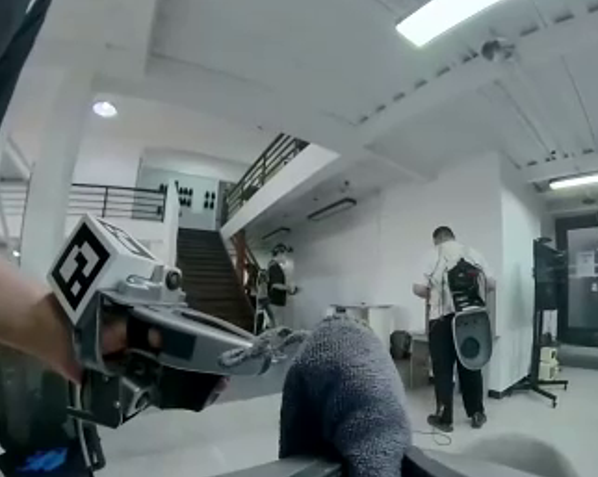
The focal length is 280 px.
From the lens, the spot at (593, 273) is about three hundred fifteen centimetres away.
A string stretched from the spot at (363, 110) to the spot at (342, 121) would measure twenty-seven centimetres.
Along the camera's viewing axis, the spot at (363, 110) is two hundred seventy-eight centimetres out.
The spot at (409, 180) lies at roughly three hundred ninety-eight centimetres from the camera.
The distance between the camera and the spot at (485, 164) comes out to two hundred ninety-one centimetres.
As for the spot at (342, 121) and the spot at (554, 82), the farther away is the spot at (342, 121).
